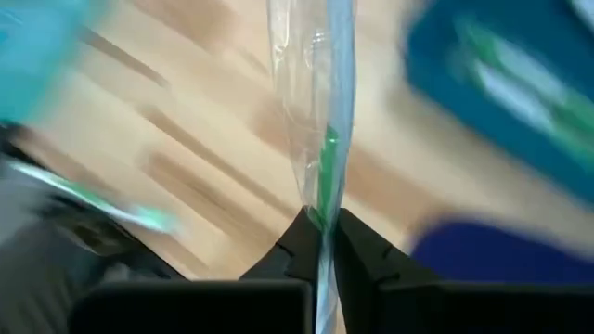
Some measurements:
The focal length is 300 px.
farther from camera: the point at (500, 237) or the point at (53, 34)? The point at (53, 34) lies farther out.
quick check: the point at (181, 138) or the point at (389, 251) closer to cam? The point at (389, 251) is closer to the camera.
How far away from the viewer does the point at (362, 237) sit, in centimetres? It's 8.0 centimeters away.
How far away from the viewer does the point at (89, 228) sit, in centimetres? It's 25.0 centimeters away.
